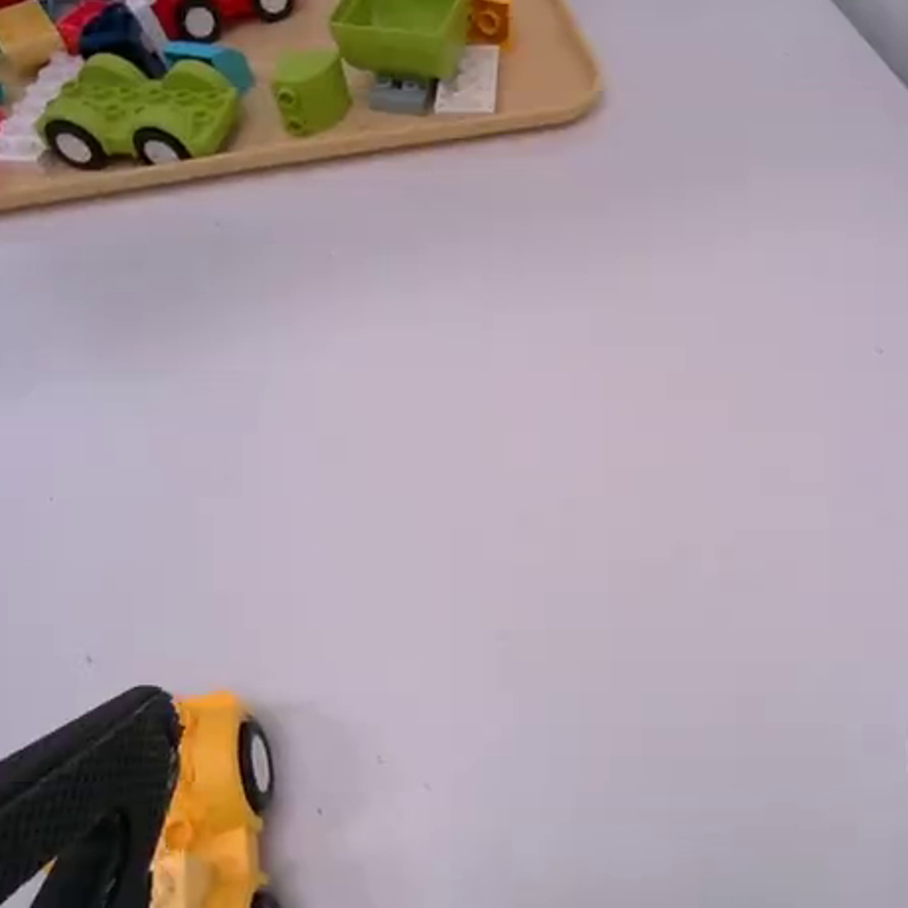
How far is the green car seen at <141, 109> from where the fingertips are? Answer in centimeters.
Roughly 42 cm.
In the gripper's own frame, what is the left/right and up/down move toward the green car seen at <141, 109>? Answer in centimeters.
Left 21 cm and up 6 cm.
